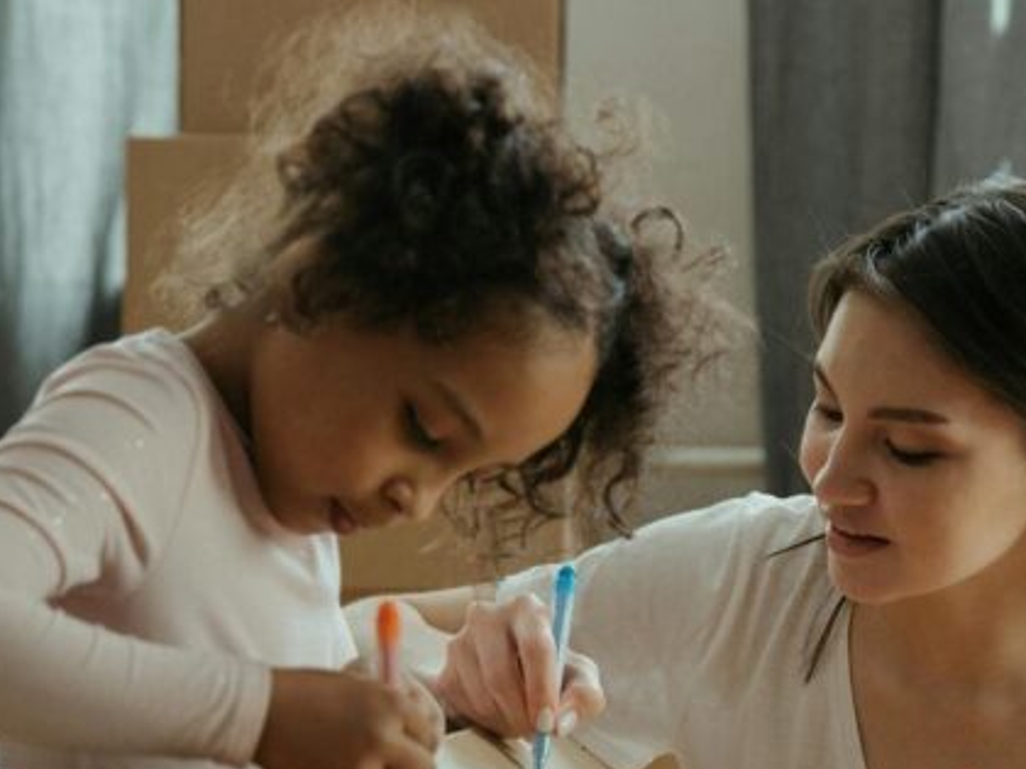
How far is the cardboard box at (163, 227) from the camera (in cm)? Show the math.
Opposite edges: (184, 134), (178, 327)
Real span ≈ 15.4 cm
Span in the image = √((184 − 178)² + (327 − 134)²) = 193 px
Focal length ≈ 2780 px
Distance = focal length × real span ÷ span in the image = 2780 × 15.4 ÷ 193 = 221.8 cm
